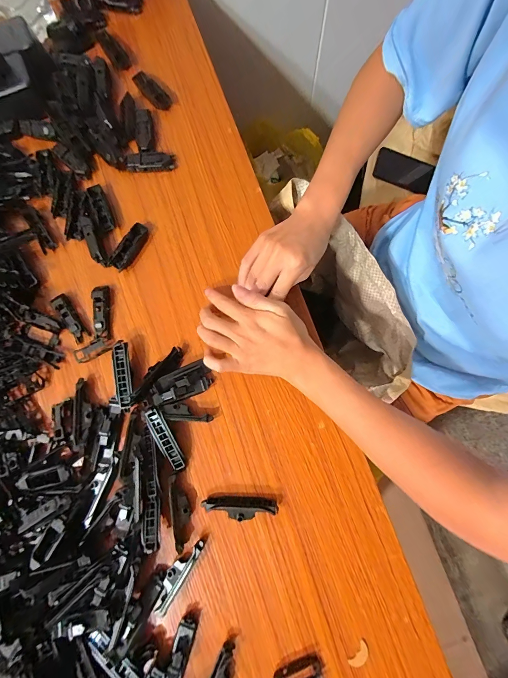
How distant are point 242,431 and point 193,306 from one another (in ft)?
0.534

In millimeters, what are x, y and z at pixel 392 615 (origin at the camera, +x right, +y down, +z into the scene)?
(145, 288, 337)

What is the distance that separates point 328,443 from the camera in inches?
13.95

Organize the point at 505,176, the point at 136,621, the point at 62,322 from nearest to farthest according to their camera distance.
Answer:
the point at 505,176 < the point at 136,621 < the point at 62,322

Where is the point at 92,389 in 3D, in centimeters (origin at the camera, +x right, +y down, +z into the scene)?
(-19.6, 5.9, 36.7)

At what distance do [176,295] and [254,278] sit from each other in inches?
4.25

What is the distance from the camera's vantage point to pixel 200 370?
0.355 meters

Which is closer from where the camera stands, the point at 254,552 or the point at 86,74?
the point at 254,552

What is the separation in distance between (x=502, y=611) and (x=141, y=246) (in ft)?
4.487

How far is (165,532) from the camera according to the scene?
0.351m

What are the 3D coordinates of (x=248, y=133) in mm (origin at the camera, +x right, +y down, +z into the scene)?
(-15, -532, 745)

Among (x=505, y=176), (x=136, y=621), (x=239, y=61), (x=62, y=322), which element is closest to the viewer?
(x=505, y=176)

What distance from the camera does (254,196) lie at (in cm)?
38.5

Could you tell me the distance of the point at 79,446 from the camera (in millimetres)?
346

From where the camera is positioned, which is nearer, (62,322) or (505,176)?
(505,176)

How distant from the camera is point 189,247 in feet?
1.258

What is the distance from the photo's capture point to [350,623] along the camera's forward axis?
33.5 centimetres

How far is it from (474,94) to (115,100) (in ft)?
1.388

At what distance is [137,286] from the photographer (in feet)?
1.250

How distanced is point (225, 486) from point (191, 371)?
0.135 metres

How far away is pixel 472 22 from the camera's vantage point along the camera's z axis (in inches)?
8.82

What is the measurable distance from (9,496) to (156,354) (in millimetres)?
213

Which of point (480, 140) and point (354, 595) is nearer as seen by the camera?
point (480, 140)
